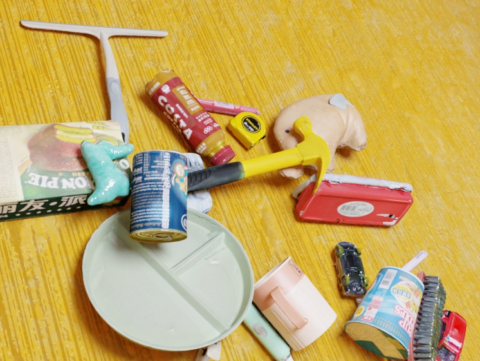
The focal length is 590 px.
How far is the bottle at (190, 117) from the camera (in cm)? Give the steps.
Edges: (154, 76), (227, 162)
Physical span ≈ 17.8 cm
Apparent span = √((227 − 154)² + (162 − 76)²) = 113 px
Depth = focal length × physical span ÷ apparent span = 590 × 17.8 ÷ 113 = 92.9 cm
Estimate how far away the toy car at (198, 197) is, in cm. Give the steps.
Edges: (194, 153), (200, 212)
Physical span ≈ 9.0 cm
Apparent span = √((200 − 194)² + (212 − 153)²) = 59 px
Depth = focal length × physical span ÷ apparent span = 590 × 9.0 ÷ 59 = 90.0 cm
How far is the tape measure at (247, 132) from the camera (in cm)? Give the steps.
Edges: (234, 116), (258, 142)
Physical span ≈ 6.0 cm
Apparent span = √((258 − 234)² + (142 − 116)²) = 35 px
Depth = focal length × physical span ÷ apparent span = 590 × 6.0 ÷ 35 = 101.1 cm
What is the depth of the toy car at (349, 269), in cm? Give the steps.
Edges: (347, 241), (355, 298)
Physical span ≈ 9.0 cm
Apparent span = √((355 − 347)² + (298 − 241)²) = 58 px
Depth = focal length × physical span ÷ apparent span = 590 × 9.0 ÷ 58 = 91.6 cm
